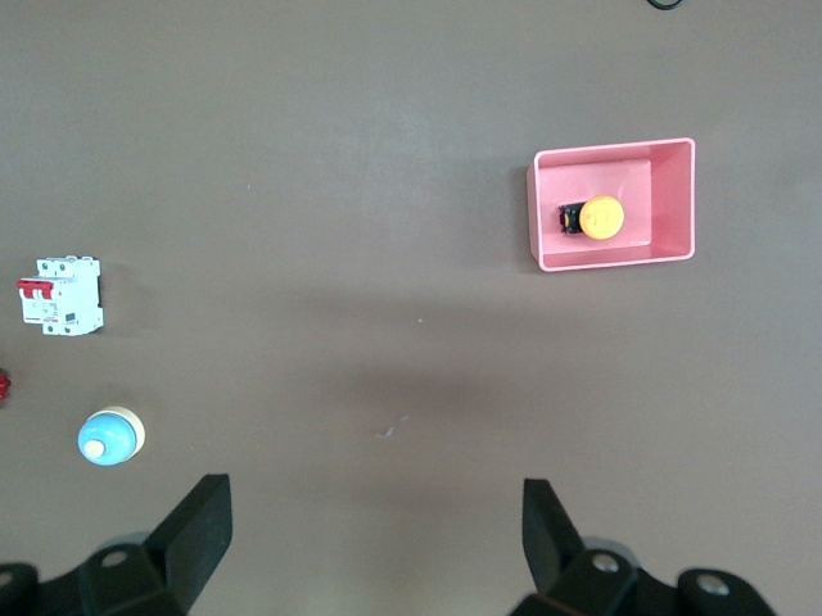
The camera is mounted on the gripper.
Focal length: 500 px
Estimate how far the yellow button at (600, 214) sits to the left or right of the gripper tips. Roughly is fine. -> right by 18 centimetres
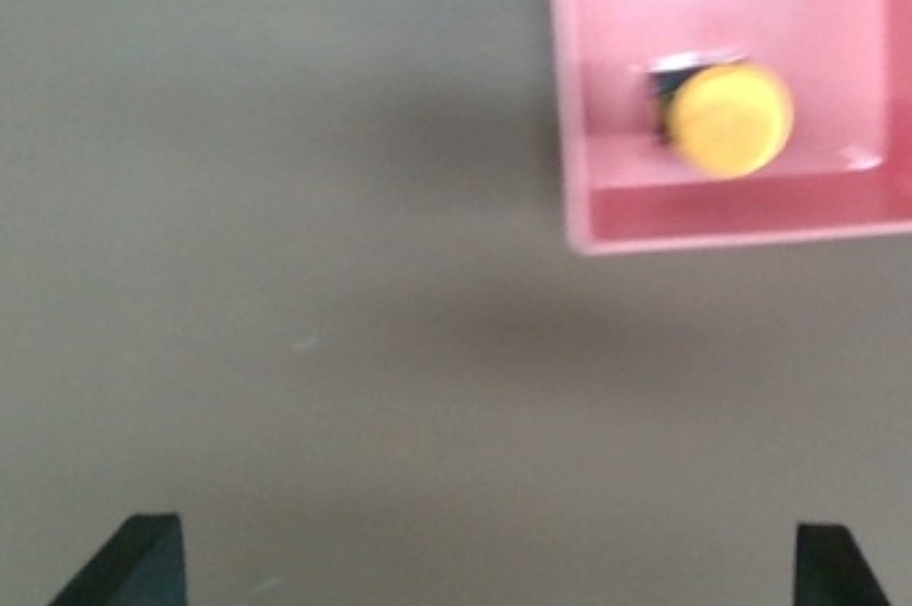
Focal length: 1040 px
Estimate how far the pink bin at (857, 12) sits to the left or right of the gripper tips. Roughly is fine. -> right by 13 centimetres
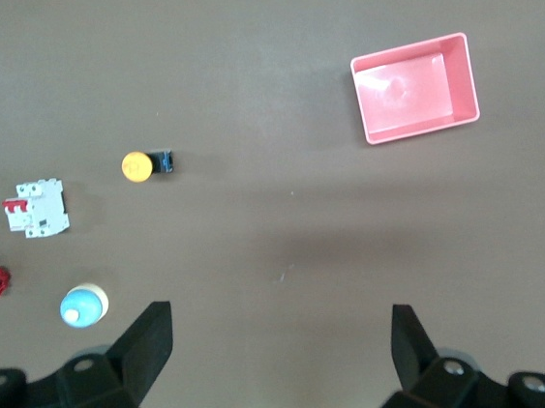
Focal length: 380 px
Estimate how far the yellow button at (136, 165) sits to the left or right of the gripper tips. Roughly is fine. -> left by 21 centimetres
